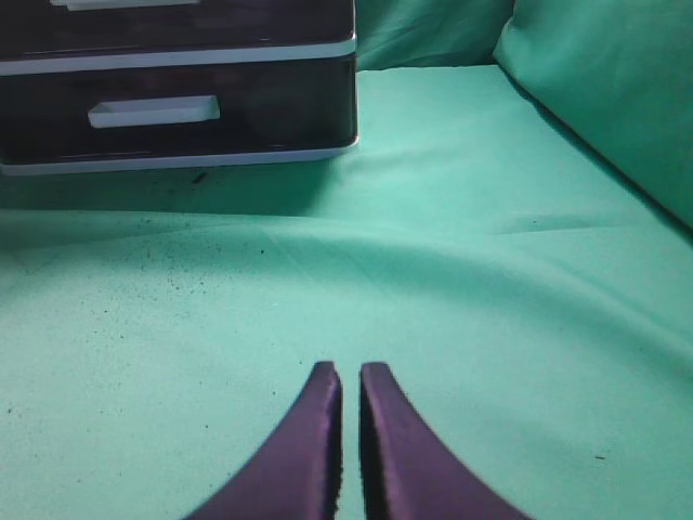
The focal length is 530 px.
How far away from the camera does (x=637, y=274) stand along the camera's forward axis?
336 millimetres

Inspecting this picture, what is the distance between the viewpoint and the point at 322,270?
35.3cm

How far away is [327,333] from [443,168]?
0.22 meters

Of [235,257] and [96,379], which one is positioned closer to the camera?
[96,379]

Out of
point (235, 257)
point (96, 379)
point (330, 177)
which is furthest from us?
point (330, 177)

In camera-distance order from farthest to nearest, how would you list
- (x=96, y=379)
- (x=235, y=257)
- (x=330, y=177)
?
(x=330, y=177) → (x=235, y=257) → (x=96, y=379)

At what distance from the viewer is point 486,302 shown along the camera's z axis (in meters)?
0.32

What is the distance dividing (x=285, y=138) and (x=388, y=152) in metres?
0.10

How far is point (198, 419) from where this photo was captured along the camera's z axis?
269 millimetres

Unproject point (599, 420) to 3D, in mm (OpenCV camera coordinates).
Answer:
(119, 86, 255)

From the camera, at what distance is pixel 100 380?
0.958 ft

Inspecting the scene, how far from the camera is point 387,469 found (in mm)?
75

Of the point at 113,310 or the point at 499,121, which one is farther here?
the point at 499,121

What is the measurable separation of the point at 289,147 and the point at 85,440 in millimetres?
297

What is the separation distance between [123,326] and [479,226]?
251 millimetres

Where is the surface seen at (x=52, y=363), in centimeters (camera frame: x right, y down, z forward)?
(-16.8, 7.0, 30.4)

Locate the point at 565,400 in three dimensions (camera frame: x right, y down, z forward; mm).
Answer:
(107, 79, 265)

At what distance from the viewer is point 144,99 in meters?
0.46

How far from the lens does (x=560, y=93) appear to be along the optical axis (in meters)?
0.51

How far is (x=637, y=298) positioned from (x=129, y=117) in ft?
1.30

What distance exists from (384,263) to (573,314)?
118 mm

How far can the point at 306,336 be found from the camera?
0.31 m

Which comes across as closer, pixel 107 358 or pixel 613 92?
pixel 107 358
